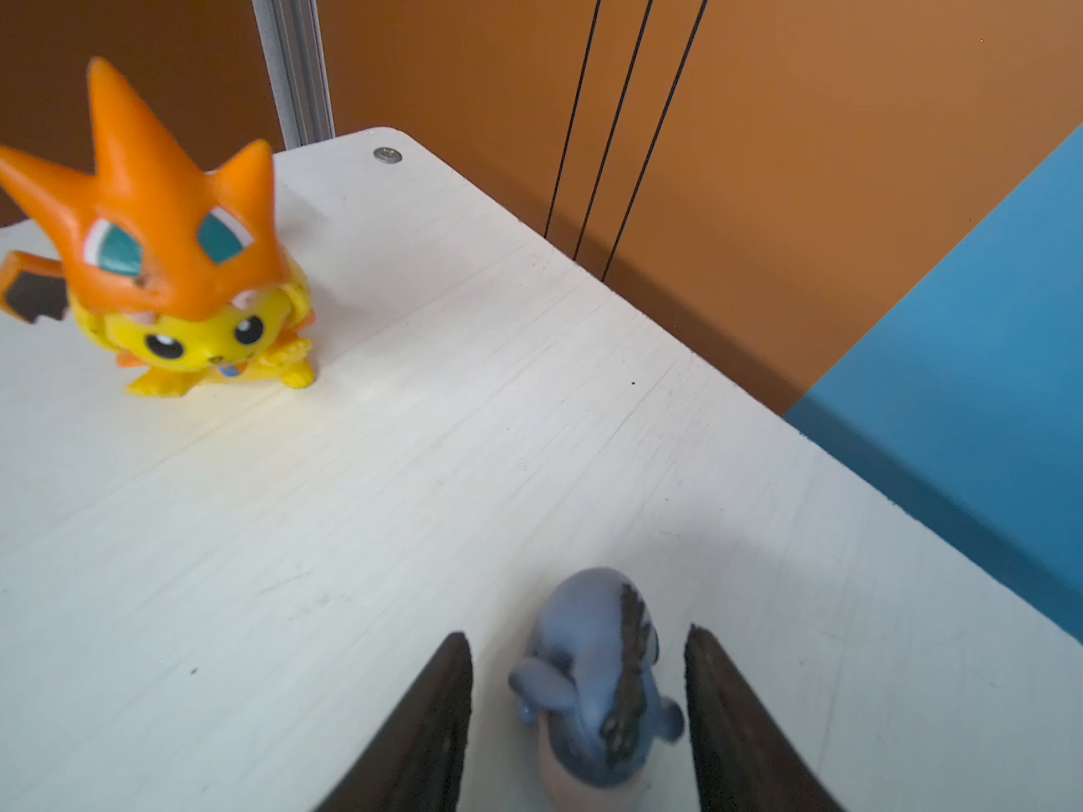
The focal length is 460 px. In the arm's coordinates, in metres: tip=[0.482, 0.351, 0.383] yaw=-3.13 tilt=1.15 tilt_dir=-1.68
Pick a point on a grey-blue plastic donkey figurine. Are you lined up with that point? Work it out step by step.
Grey-blue plastic donkey figurine: at (582, 674)
Where the gripper would land, going straight down: (573, 653)
Error right in the image ≈ -0.002 m
Error up in the image ≈ -0.006 m
Image right, in the arm's axes = (cos(yaw), sin(yaw)) = (cos(-3.13), sin(-3.13)) = (-1.000, -0.012)
Image up, in the arm's axes = (-sin(yaw), cos(yaw)) = (0.012, -1.000)
Move = error right × image right + error up × image up = -0.002 × (-1.000, -0.012) + (-0.006) × (0.012, -1.000) = (0.002, 0.006) m
Goal = tip + move = (0.482, 0.351) + (0.002, 0.006) = (0.484, 0.357) m
Distance to move = √(0.002² + 0.006²) = 0.006 m
Lined up (within 0.02 m)? 0.006 < 0.02, so yes
